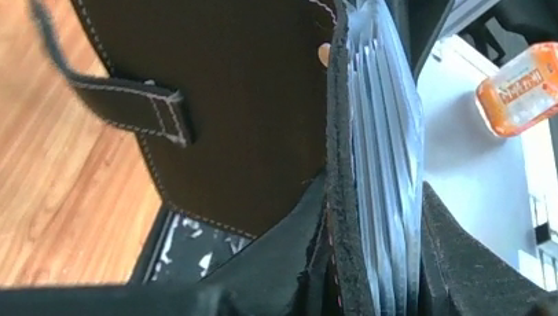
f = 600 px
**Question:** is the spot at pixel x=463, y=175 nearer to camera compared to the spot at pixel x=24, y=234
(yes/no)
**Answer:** no

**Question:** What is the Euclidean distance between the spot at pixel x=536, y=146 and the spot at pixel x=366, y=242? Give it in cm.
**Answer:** 98.1

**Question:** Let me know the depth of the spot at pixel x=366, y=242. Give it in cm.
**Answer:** 8.7

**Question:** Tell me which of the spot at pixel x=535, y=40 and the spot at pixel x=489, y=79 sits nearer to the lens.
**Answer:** spot at pixel x=489, y=79

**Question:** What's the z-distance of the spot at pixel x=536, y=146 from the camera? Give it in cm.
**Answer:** 96.8

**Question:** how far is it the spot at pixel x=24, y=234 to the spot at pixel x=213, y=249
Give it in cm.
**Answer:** 14.9

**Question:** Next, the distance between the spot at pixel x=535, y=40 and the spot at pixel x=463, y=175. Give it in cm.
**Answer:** 175.4

